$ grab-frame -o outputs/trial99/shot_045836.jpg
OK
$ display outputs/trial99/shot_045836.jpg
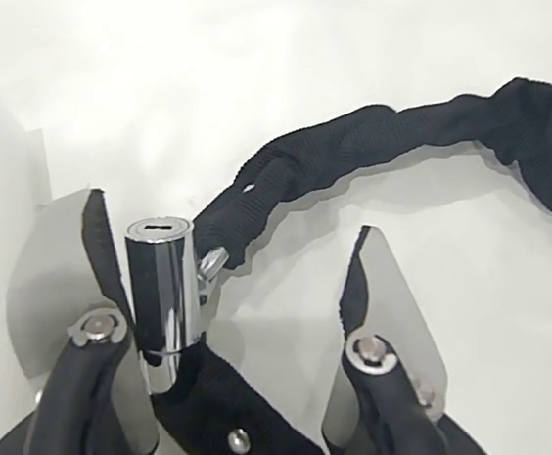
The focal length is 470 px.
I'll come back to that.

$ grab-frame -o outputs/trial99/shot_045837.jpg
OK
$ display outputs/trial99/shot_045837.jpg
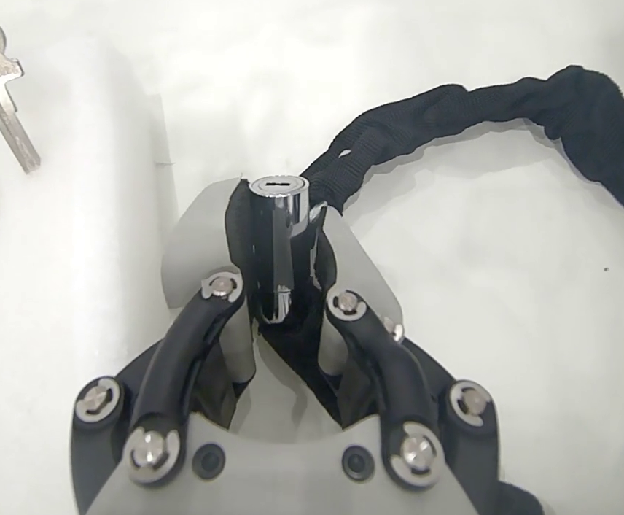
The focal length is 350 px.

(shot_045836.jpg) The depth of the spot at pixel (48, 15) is 219 mm.
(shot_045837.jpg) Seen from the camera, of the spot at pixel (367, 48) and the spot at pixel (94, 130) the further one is the spot at pixel (367, 48).
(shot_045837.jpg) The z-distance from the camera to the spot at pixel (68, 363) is 118 mm.
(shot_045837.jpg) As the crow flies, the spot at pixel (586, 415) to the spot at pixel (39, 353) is 202 mm.
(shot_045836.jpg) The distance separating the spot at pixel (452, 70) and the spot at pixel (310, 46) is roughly 62 mm.
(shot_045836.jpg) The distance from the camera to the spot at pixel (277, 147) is 166 mm.
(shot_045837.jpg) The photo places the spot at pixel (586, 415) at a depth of 138 mm.
